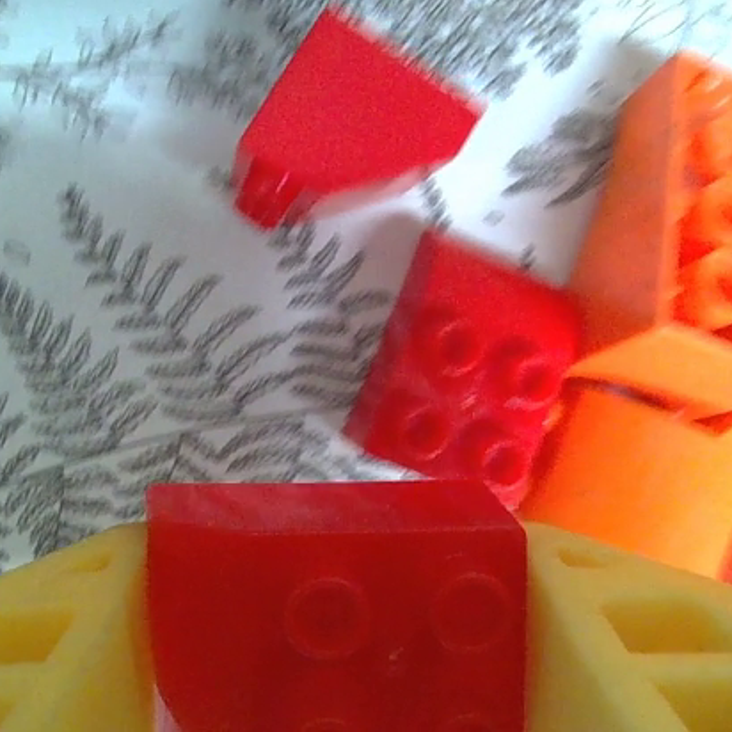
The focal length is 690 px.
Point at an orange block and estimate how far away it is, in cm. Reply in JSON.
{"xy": [695, 279], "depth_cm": 12.1}
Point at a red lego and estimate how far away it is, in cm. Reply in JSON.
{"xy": [317, 606], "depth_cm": 7.6}
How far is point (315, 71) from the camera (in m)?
0.112
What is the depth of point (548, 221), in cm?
15.1
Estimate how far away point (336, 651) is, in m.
0.076
